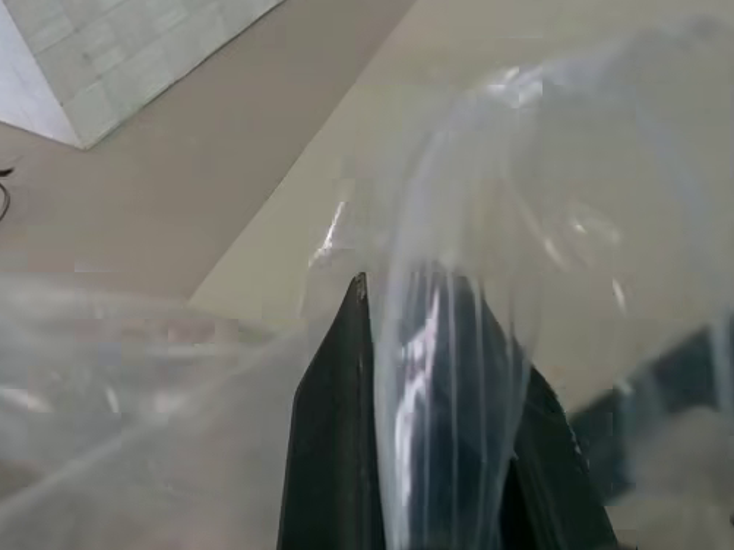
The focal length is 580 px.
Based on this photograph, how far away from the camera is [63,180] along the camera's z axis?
0.836ft

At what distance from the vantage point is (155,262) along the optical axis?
0.697 ft

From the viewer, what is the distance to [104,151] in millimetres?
267

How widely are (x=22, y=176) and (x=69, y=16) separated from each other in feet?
0.248

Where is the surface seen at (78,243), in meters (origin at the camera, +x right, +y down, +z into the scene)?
(-0.116, -0.013, 0.228)

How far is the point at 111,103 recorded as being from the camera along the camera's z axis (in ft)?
0.910

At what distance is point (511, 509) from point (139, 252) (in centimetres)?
18.8

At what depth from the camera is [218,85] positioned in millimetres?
295

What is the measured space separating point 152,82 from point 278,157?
9.7cm

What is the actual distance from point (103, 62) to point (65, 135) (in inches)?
1.56

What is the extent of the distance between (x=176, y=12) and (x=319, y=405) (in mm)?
281

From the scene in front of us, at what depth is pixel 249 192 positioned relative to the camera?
237mm

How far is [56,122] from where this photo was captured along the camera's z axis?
26.5cm

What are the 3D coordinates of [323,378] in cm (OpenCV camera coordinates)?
(-0.6, 1.3, 7.4)

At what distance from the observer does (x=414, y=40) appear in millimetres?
309

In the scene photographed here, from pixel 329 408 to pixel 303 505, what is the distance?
0.012 meters

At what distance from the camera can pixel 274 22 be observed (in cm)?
33.6

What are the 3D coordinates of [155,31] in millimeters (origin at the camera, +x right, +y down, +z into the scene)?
(-107, -124, 285)
